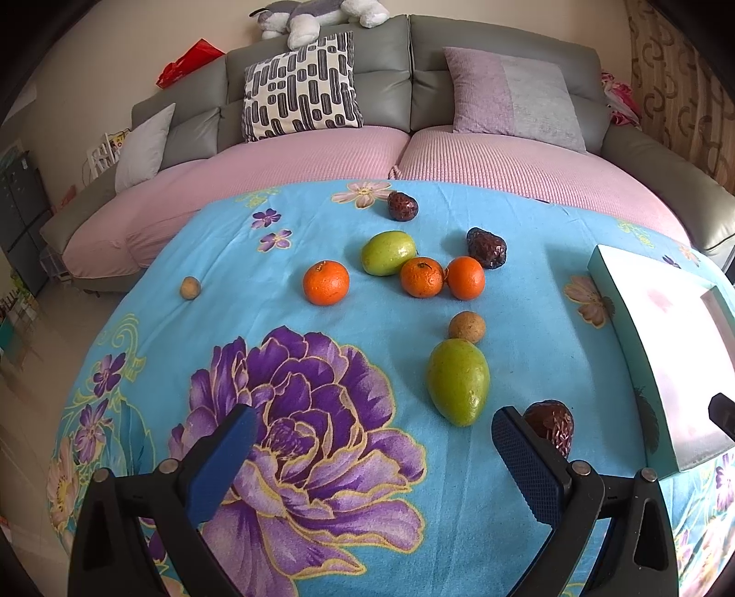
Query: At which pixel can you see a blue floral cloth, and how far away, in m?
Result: <239, 276>, 0.27 m
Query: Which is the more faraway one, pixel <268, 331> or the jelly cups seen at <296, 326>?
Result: I'd need a view that shows the jelly cups, and this one doesn't.
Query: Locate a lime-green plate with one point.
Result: I'd need a view that shows the lime-green plate, and this one doesn't.
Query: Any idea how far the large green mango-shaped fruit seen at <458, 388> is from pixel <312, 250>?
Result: Roughly 0.21 m
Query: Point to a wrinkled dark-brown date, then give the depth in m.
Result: <551, 425>, 0.13 m
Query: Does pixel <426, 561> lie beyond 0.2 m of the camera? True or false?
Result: False
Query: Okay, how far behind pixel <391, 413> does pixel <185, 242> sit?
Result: Roughly 0.15 m
